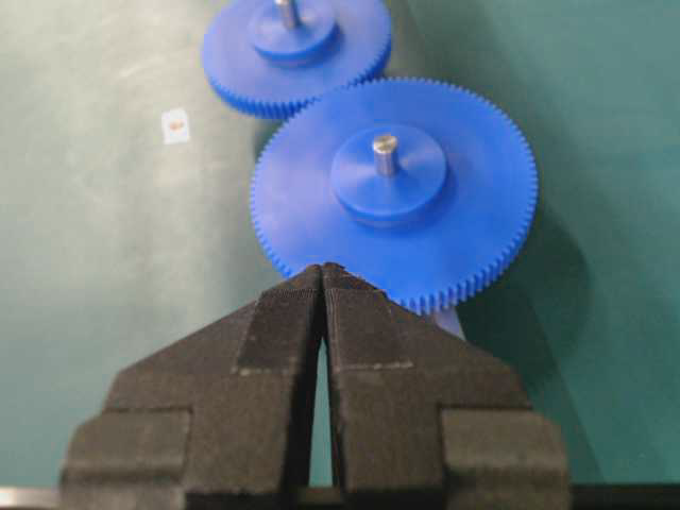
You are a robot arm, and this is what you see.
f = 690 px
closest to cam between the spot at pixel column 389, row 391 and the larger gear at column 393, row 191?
The spot at pixel column 389, row 391.
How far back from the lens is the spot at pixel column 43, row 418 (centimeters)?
37.7 centimeters or so.
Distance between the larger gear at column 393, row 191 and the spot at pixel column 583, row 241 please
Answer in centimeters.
Estimated: 11.9 centimeters.
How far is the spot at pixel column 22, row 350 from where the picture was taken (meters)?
It's about 0.403 meters away.
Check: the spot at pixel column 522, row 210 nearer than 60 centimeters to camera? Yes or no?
yes
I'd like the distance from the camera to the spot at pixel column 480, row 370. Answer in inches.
Maybe 3.6 inches.
